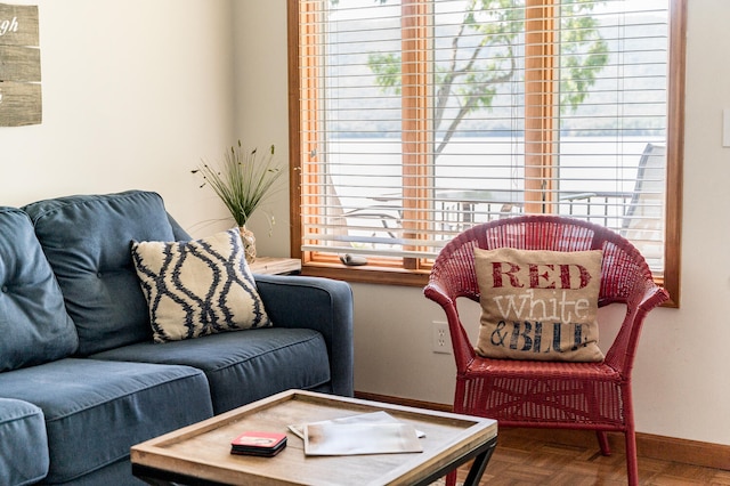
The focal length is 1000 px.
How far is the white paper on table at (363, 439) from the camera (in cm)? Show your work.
Opposite edges: (303, 442), (420, 440)
Physical size ≈ 26.5 cm
Size in pixels = √((420 − 303)² + (442 − 440)²) = 117 px
Distance = focal length × physical size ÷ size in pixels = 1000 × 26.5 ÷ 117 = 226.5 cm
